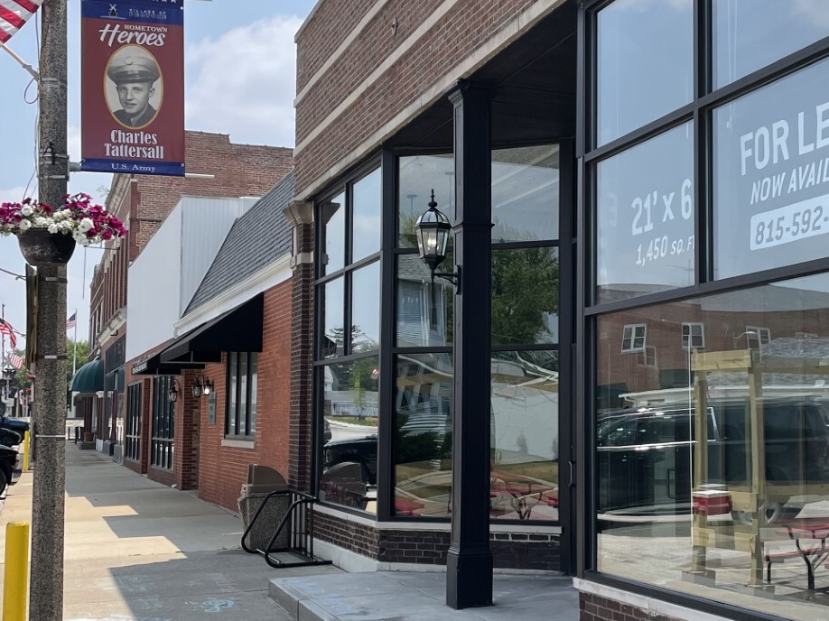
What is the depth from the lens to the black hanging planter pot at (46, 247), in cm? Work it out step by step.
Opposite edges: (18, 244), (76, 244)
True size parallel to the image plane ≈ 34.3 cm
Size in the image = 76 - 18 = 58 px
Focal length ≈ 1250 px
Distance = focal length × true size / size in the image = 1250 × 34.3 / 58 = 739.2 cm
